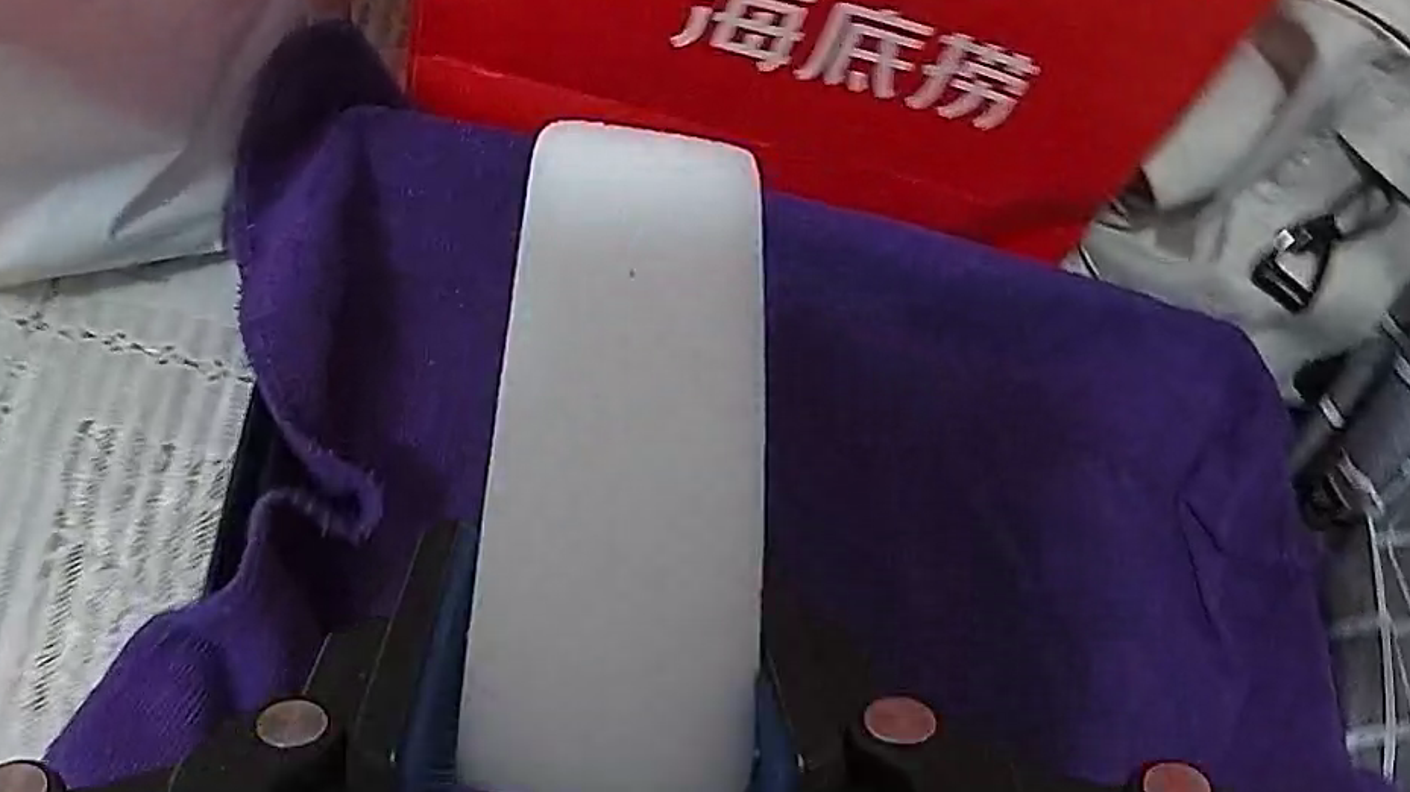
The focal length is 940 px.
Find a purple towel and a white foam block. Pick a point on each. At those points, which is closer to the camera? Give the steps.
Purple towel: at (1023, 477), depth ≈ 26.8 cm
White foam block: at (609, 683), depth ≈ 8.5 cm
Depths: 8.5 < 26.8
Closer: white foam block
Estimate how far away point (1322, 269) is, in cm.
26.8
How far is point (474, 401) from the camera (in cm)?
24.1
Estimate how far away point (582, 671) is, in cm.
8.6
